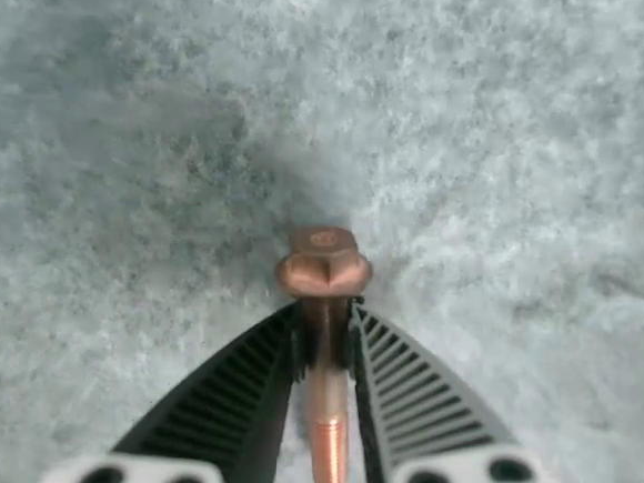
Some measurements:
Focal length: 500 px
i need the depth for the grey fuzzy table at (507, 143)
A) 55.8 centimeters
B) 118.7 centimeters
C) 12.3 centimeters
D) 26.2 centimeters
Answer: C)
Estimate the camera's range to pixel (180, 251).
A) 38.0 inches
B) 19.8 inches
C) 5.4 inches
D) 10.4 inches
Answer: C)
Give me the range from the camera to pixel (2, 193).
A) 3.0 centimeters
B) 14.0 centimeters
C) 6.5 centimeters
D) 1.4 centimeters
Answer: B)
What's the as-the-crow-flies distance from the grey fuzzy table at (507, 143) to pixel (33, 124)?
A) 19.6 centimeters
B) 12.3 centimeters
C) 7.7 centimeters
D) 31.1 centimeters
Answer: B)
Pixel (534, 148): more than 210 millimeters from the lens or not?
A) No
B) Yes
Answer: A)
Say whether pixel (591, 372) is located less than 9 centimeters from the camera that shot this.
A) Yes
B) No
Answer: B)
